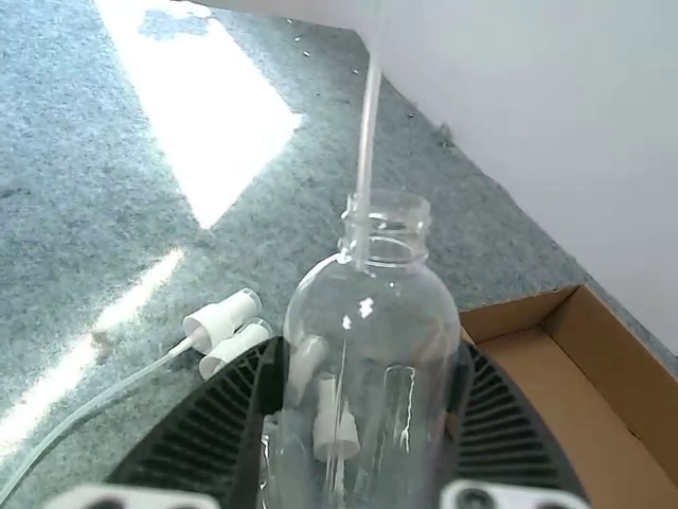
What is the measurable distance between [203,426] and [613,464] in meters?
0.301

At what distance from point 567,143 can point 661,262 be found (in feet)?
0.477

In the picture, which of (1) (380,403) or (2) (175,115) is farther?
(2) (175,115)

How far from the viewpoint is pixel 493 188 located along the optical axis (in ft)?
1.670

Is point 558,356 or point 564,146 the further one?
point 564,146

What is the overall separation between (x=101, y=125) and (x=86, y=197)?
7.5 centimetres

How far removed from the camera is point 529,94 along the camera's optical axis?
1.670ft

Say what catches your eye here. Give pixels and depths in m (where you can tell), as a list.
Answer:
- clear bottle (366,351)
- cardboard box (577,339): 0.343 m
- white wall (530,95): 0.508 m

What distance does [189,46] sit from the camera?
0.454 m

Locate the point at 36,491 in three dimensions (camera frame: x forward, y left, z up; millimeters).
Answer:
(186, 122, -92)

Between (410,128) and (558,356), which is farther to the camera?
(410,128)

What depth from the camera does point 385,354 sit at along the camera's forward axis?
0.363 ft

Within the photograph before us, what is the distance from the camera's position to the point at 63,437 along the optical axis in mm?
202

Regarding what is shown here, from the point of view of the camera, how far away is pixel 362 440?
117 mm

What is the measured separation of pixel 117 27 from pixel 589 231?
1.613ft

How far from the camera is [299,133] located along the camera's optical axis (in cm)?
42.7

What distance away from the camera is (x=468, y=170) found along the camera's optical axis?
0.514m

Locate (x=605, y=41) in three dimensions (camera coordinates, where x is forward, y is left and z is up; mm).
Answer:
(449, -240, 200)
